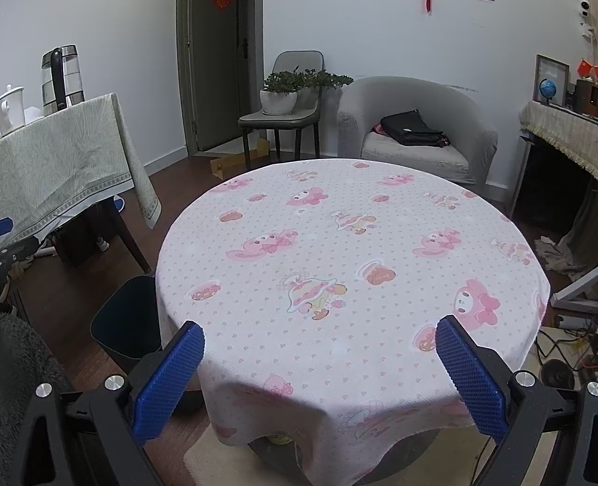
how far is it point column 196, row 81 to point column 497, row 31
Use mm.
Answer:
approximately 2372 mm
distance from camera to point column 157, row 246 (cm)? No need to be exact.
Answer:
approximately 126 cm
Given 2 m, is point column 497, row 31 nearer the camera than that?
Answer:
yep
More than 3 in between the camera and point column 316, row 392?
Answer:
yep
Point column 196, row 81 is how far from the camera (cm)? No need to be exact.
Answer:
approximately 218 cm
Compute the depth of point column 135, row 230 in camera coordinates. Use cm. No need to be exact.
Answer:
approximately 140 cm
